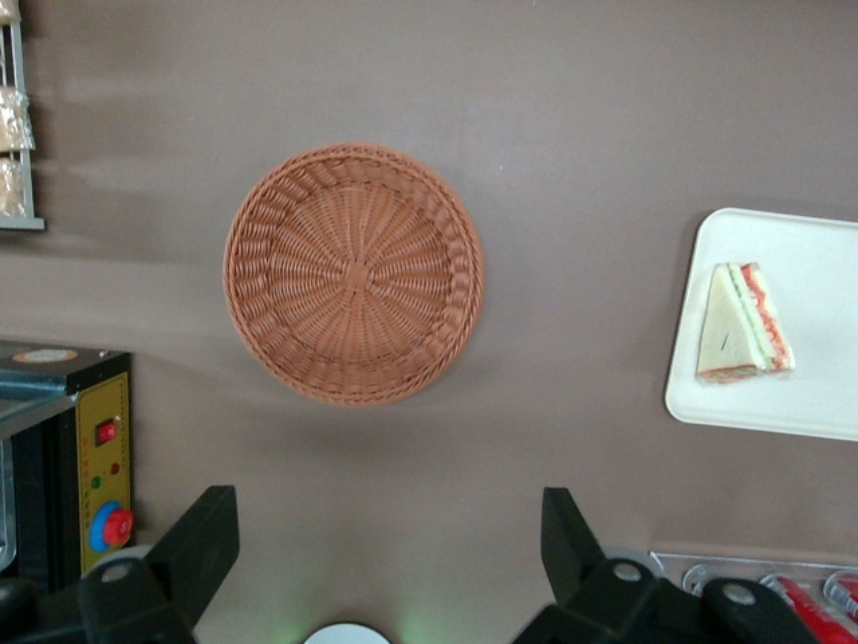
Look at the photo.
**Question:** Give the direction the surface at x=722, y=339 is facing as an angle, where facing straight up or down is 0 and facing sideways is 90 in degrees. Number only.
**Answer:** 88

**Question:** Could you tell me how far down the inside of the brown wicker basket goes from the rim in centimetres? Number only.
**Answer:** 4.7

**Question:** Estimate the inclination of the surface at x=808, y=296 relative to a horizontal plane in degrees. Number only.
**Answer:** 1

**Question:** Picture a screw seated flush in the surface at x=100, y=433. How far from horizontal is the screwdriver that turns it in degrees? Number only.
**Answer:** 0

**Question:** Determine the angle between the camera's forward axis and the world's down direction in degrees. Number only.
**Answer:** 9

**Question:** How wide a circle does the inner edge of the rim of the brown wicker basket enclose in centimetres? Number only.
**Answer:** 27.6

